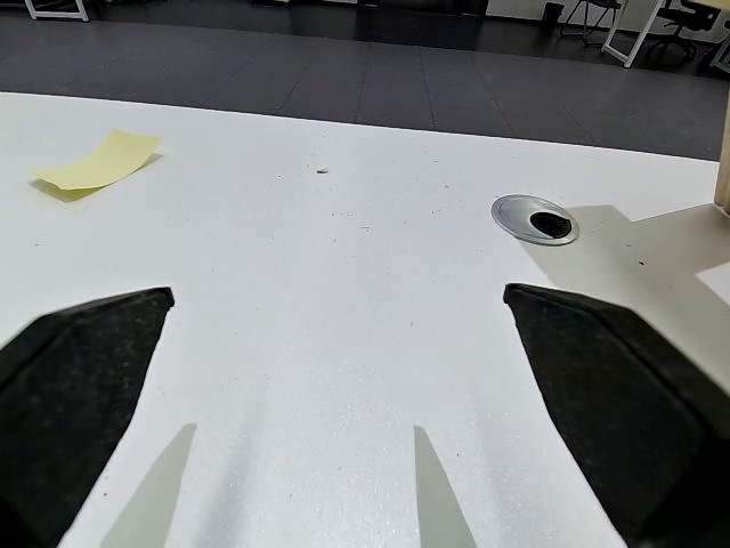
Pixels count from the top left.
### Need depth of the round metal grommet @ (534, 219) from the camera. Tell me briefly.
The camera is 10.2 in from the round metal grommet @ (534, 219).

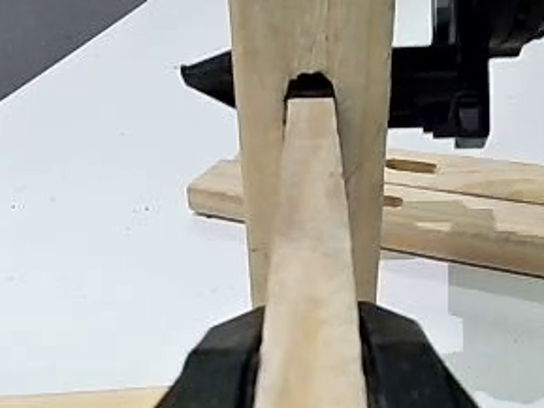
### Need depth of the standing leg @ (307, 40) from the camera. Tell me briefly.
The camera is 5.3 in from the standing leg @ (307, 40).

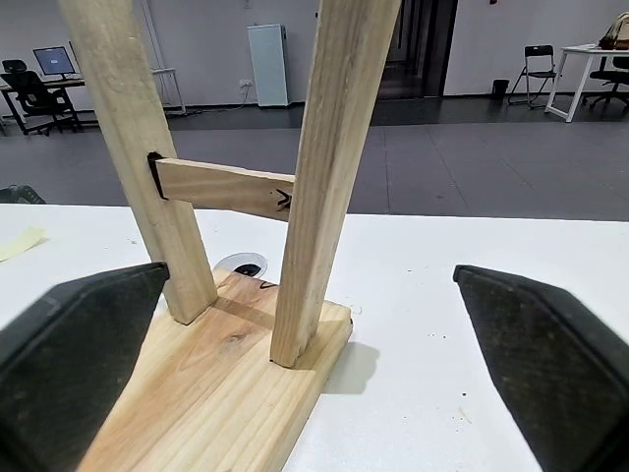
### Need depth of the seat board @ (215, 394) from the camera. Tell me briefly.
The camera is 7.0 in from the seat board @ (215, 394).

